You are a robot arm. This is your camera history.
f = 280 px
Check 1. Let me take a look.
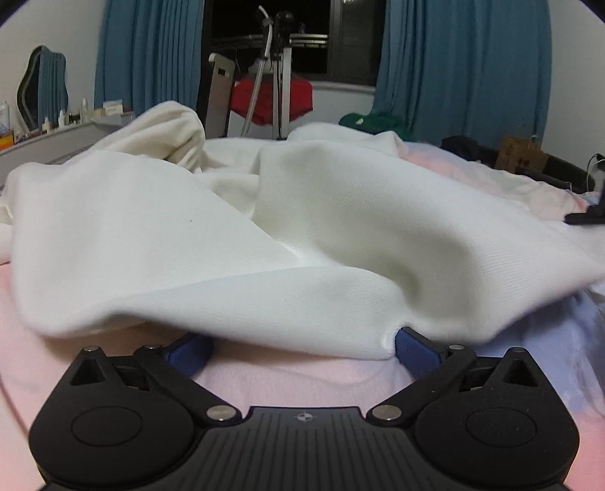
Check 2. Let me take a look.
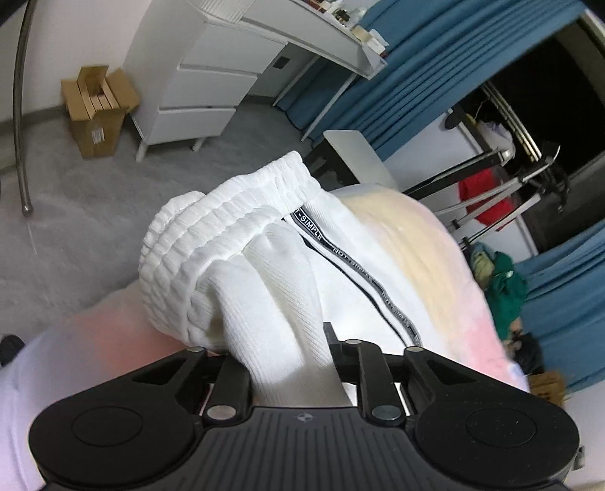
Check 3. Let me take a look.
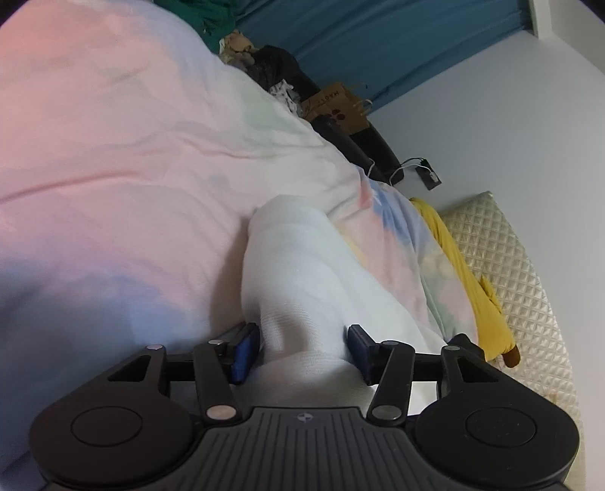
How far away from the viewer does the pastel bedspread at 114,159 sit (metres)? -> 0.13 m.
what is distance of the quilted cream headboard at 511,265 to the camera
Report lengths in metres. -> 0.98 m.
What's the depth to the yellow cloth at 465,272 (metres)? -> 0.94 m.
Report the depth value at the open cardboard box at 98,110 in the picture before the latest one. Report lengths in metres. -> 0.60 m.
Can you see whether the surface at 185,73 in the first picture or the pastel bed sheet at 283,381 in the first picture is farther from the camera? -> The surface at 185,73 in the first picture.
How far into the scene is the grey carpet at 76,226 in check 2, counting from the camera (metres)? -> 0.66 m.
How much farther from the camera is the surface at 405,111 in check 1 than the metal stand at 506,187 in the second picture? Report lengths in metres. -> 0.49 m.
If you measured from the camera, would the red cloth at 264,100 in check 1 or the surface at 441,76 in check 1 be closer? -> The red cloth at 264,100 in check 1.
